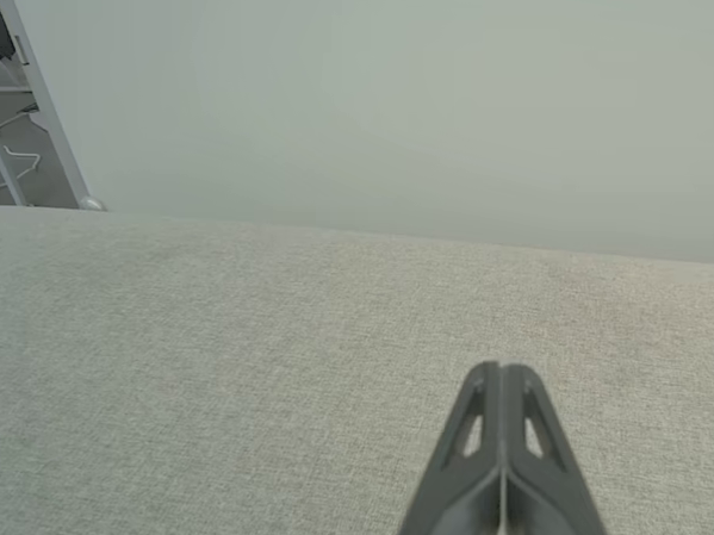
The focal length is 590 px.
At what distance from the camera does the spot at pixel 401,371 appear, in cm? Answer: 30.1 centimetres
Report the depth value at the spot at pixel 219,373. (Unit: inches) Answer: 12.6 inches
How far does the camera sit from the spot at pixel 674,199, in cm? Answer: 51.4 centimetres
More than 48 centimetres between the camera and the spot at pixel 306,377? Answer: No
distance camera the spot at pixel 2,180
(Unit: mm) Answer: 1542 millimetres
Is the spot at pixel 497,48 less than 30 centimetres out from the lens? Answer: No
